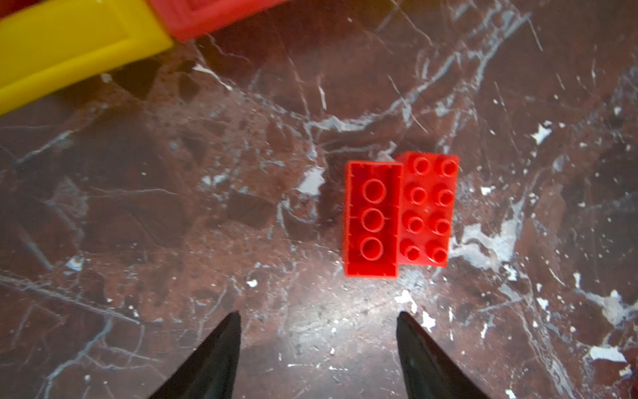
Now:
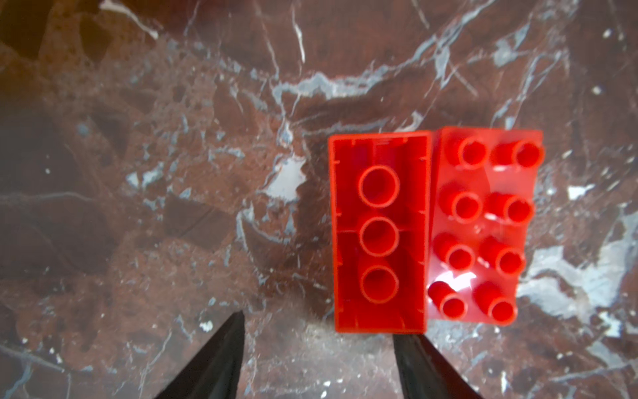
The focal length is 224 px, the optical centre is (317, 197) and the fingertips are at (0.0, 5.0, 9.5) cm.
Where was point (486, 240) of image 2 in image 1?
[430, 215]
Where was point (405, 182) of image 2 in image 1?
[388, 189]
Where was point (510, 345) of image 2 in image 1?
[453, 289]
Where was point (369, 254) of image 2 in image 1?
[366, 230]
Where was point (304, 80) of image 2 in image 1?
[324, 120]
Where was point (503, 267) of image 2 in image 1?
[439, 230]
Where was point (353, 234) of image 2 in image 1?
[358, 219]
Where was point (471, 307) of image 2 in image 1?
[422, 253]
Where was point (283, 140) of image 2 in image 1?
[311, 156]
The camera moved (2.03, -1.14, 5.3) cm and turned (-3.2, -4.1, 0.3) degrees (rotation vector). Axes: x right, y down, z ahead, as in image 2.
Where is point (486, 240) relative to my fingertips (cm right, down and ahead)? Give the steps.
Match in image 1: (430, 215)
Lens distortion: small
With the camera's turn undone = (430, 215) rotated by (3.2, 4.1, -0.3) degrees = (451, 202)
Shift in y = 202 - 240 = -38 px
Pixels from centre = 202 - 197 = 5 px
Depth = (focal length × move down - pixels from centre × move ahead) / shift = (224 × (-1.14) - 5 × 5.3) / (-38) = (-255.36 - 26.5) / (-38) = -281.86 / (-38) = 7.4 cm
Right of the camera = (x - centre x) × depth / focal length = (486 - 317) × 7.4 / 224 = 5.6 cm
Down from the camera = (y - centre y) × depth / focal length = (240 - 197) × 7.4 / 224 = 1.4 cm
Offset = (right, down, depth) - fingertips = (5.6, 1.4, 7.4) - (0.0, 5.0, 9.5) = (5.6, -3.6, -2.1) cm
If I closed now, would that point be between the fingertips? no
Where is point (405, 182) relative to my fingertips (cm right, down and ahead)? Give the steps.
Match in image 1: (388, 189)
Lens distortion: small
With the camera's turn undone = (388, 189) rotated by (3.2, 4.1, -0.3) degrees = (406, 176)
Shift in y = 176 - 182 = -6 px, too small to triangulate
Depth by eye ≈ 7.7 cm
Right of the camera = (x - centre x) × depth / focal length = (405 - 317) × 7.7 / 224 = 3.0 cm
Down from the camera = (y - centre y) × depth / focal length = (182 - 197) × 7.7 / 224 = -0.5 cm
Offset = (right, down, depth) - fingertips = (3.0, -0.5, 7.7) - (0.0, 5.0, 9.5) = (3.0, -5.5, -1.8) cm
If I closed now, would that point be between the fingertips? no
